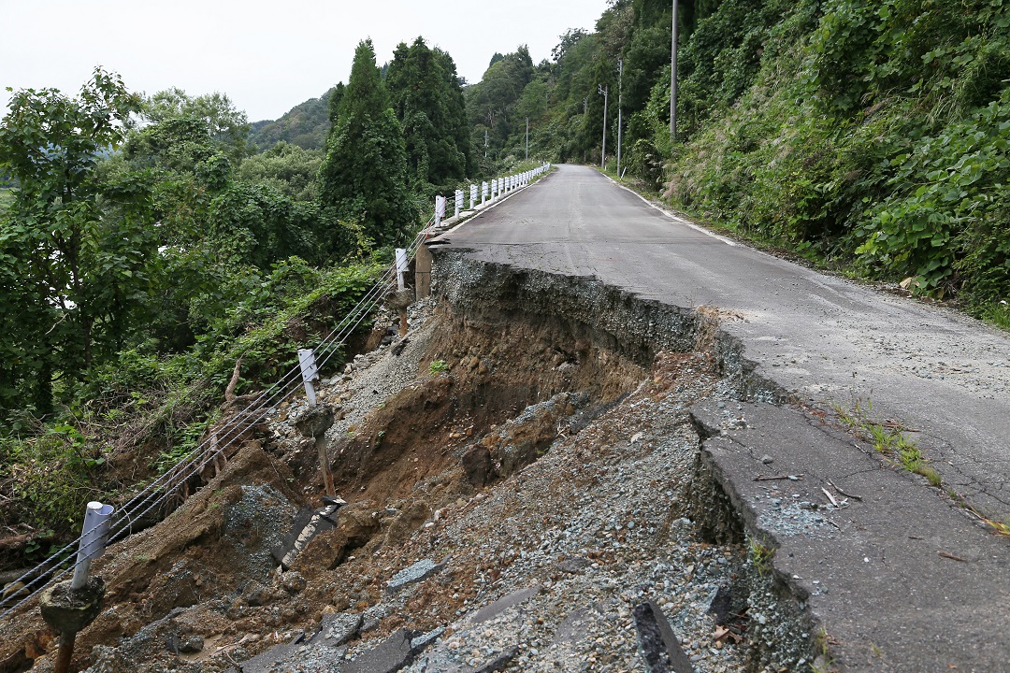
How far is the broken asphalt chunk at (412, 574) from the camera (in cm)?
407.4
